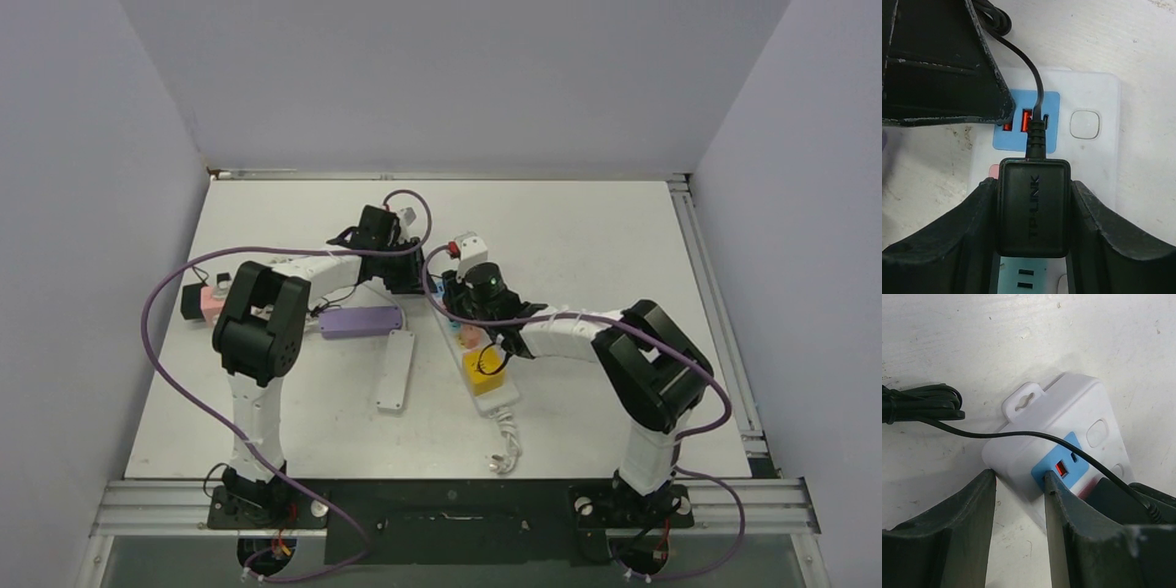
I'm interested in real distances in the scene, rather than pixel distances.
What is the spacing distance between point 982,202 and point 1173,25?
177 millimetres

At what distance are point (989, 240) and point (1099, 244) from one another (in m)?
0.05

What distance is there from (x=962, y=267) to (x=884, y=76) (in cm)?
7.0

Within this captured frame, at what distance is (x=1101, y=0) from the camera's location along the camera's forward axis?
0.22m

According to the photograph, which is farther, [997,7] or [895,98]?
[997,7]

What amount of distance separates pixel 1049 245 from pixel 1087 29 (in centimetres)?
15.5

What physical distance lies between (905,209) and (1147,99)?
16.6cm

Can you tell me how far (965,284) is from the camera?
79mm

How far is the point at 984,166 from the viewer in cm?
17.9

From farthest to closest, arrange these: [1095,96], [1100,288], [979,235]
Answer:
1. [1095,96]
2. [979,235]
3. [1100,288]

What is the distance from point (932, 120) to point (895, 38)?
36 mm

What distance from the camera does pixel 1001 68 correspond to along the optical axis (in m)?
0.19

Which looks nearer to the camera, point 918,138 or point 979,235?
point 979,235

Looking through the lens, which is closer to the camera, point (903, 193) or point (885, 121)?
point (885, 121)

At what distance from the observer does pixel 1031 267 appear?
15.7 centimetres

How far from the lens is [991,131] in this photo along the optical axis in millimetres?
183

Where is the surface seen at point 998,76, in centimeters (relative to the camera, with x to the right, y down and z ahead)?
(-1.4, -3.4, 15.8)

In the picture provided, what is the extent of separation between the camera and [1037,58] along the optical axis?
8.41 inches

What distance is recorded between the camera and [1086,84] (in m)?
0.17

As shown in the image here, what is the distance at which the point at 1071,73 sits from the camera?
17.6 centimetres

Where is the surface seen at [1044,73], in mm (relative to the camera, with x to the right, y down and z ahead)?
(9, -40, 180)

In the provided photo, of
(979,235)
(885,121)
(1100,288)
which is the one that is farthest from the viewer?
(885,121)

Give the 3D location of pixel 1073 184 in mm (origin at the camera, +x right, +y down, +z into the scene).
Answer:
(18, 15, 131)
